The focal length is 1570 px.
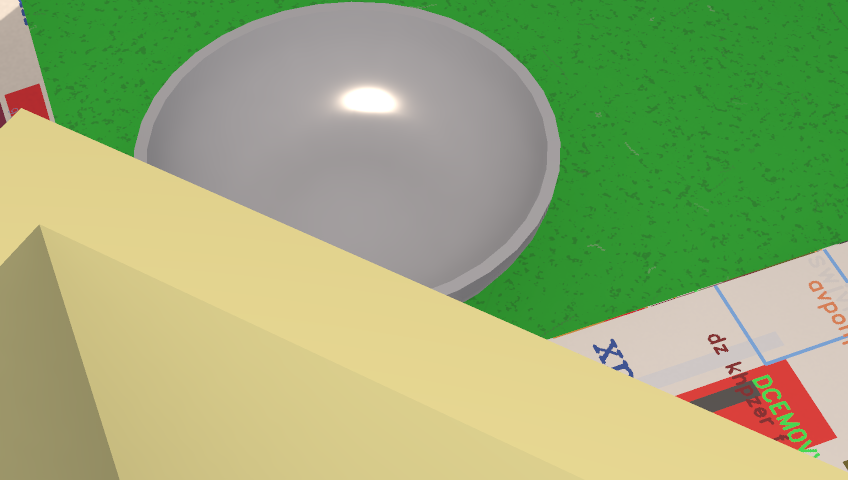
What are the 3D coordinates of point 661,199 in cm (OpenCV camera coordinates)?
(5.9, -1.0, 39.3)

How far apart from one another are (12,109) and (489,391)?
0.525 feet

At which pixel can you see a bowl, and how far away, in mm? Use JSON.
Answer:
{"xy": [368, 137], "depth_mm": 402}

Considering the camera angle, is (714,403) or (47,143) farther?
(714,403)

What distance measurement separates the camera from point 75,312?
178 millimetres

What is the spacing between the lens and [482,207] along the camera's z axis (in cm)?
38.3

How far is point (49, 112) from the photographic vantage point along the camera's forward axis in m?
0.290

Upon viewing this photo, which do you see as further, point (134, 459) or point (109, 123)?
point (109, 123)

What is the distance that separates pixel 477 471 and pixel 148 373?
0.146 ft

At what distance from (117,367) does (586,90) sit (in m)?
0.253

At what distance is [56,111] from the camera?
415mm

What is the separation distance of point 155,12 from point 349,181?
88mm

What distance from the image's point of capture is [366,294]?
0.161 metres

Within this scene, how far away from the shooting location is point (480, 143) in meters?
0.392

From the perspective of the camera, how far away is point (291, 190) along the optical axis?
0.391 metres

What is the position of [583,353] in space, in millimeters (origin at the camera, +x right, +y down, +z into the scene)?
(35, 25, 349)

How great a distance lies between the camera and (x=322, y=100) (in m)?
0.404
